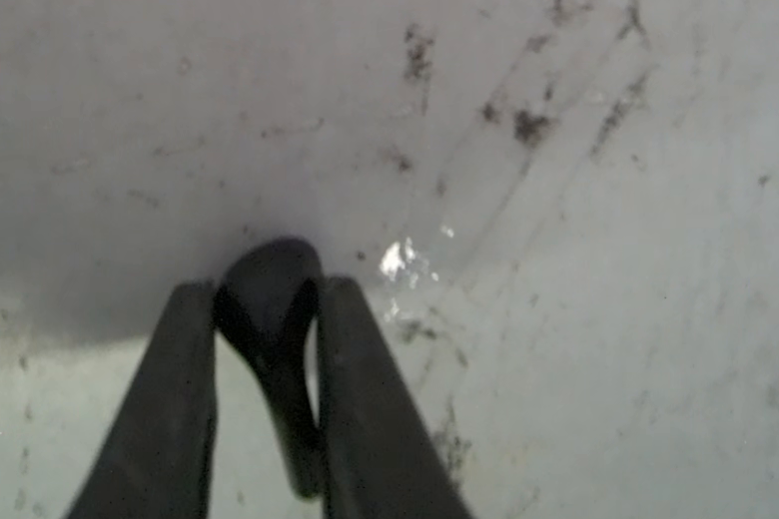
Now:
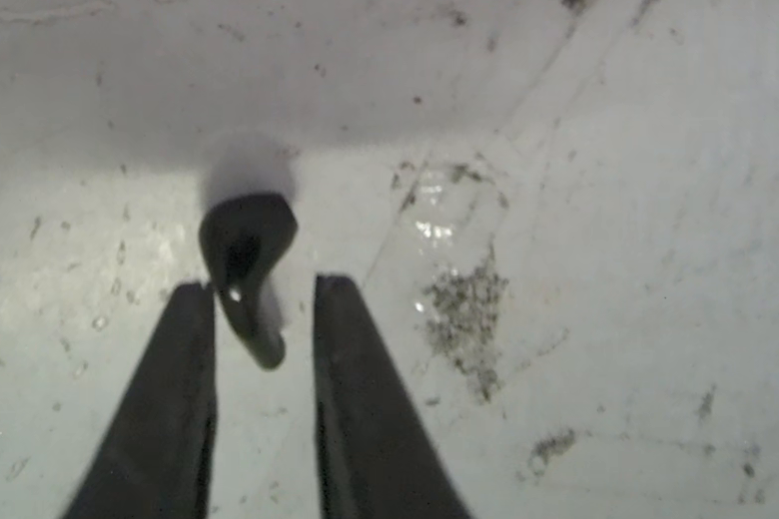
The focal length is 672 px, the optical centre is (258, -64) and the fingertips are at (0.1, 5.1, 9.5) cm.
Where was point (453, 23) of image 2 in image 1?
[397, 168]
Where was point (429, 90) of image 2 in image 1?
[374, 244]
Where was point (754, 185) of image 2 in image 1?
[727, 312]
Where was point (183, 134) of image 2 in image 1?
[91, 318]
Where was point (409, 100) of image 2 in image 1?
[351, 256]
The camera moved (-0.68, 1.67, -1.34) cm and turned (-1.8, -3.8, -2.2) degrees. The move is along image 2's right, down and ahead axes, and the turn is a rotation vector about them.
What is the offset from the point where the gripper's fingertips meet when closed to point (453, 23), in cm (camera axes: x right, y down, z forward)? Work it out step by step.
Same point in image 1: (397, 168)
Lens distortion: small
Corrected for the turn = (397, 168) rotated by (1.8, 3.8, 2.2) degrees = (434, 154)
Parallax in y = 154 - 23 = 131 px
Pixels from centre = 154 - (-64) = 218 px
Depth = (focal length · move down - pixels from centre · move ahead) / parallax = (672 · 1.67 - 218 · (-1.34)) / 131 = (1122.24 - (-292.12)) / 131 = 1414.36 / 131 = 10.8 cm
Right of the camera = (x - centre x) · depth / focal length = (453 - 258) · 10.8 / 672 = 3.1 cm
Down from the camera = (y - centre y) · depth / focal length = (23 - (-64)) · 10.8 / 672 = 1.4 cm
Offset = (right, down, depth) - fingertips = (3.1, 1.4, 10.8) - (0.1, 5.1, 9.5) = (3.0, -3.7, 1.3) cm
Between the fingers? no
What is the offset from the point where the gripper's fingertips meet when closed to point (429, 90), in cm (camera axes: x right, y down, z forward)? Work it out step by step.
Same point in image 1: (374, 244)
Lens distortion: small
Corrected for the turn = (374, 244) rotated by (1.8, 3.8, 2.2) degrees = (407, 228)
Parallax in y = 228 - 90 = 138 px
Pixels from centre = 228 - (-64) = 292 px
Depth = (focal length · move down - pixels from centre · move ahead) / parallax = (672 · 1.67 - 292 · (-1.34)) / 138 = (1122.24 - (-391.28)) / 138 = 1513.52 / 138 = 11.0 cm
Right of the camera ≈ 2.8 cm
Down from the camera ≈ 2.3 cm
Offset = (right, down, depth) - fingertips = (2.8, 2.3, 11.0) - (0.1, 5.1, 9.5) = (2.7, -2.8, 1.5) cm
Between the fingers? no
